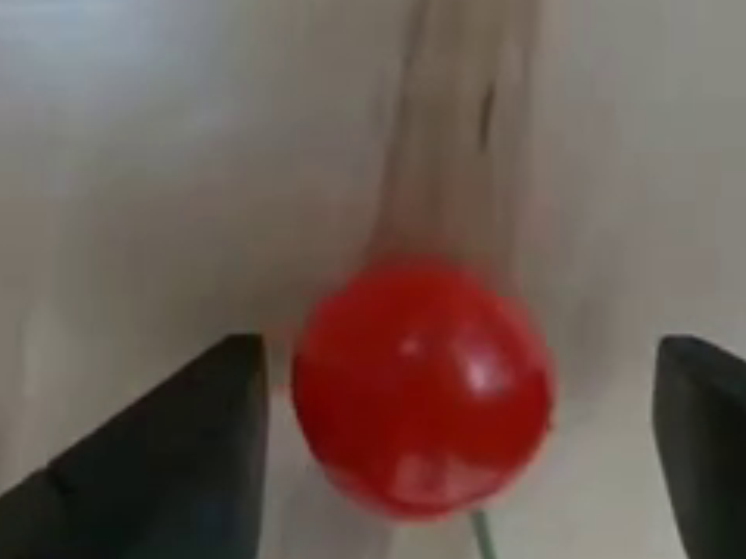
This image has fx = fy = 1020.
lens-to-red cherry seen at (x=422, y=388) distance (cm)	9.6
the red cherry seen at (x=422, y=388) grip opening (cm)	2.5
